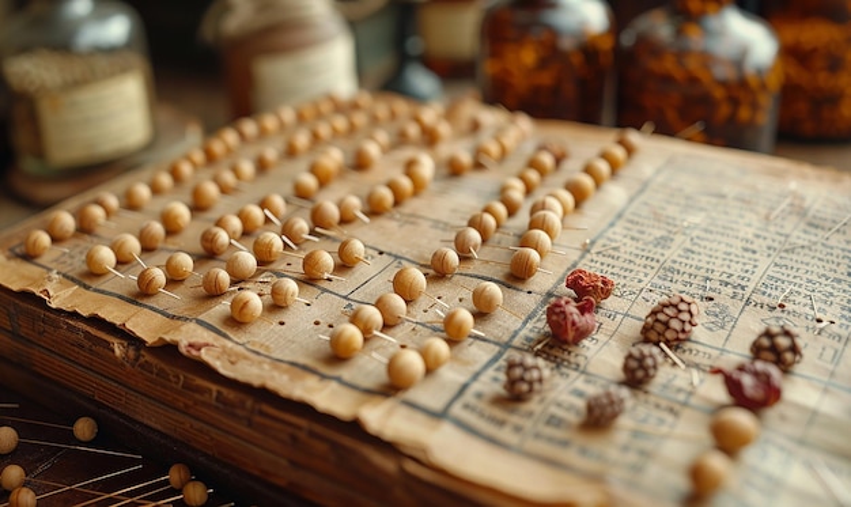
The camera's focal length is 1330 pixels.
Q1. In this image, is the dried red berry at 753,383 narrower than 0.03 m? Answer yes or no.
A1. yes

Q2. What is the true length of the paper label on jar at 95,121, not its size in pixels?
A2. Approximately 0.041 m.

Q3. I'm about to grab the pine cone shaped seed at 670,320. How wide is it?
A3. 0.011 m, roughly.

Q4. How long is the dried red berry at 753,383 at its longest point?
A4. Best guess, 0.017 m.

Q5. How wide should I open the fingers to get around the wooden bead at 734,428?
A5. I'd estimate 0.010 m.

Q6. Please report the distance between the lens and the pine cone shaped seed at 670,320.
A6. Looks like 0.323 m.

